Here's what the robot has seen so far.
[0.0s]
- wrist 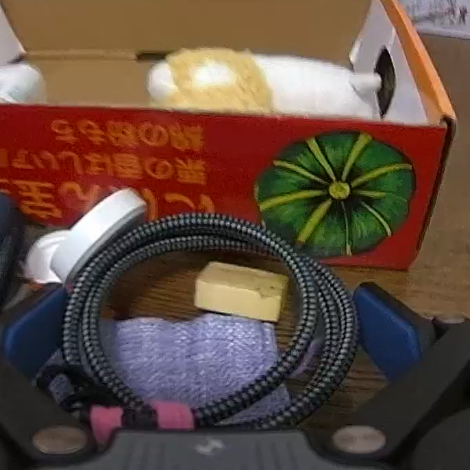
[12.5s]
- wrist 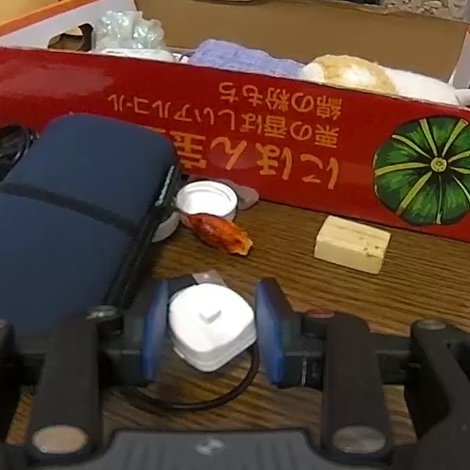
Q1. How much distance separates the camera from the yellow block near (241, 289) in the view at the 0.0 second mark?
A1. 18.2 cm

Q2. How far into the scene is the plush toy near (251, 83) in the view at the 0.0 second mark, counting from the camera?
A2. 23.6 cm

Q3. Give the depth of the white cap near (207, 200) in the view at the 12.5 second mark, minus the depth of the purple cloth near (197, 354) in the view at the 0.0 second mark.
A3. 9.1 cm

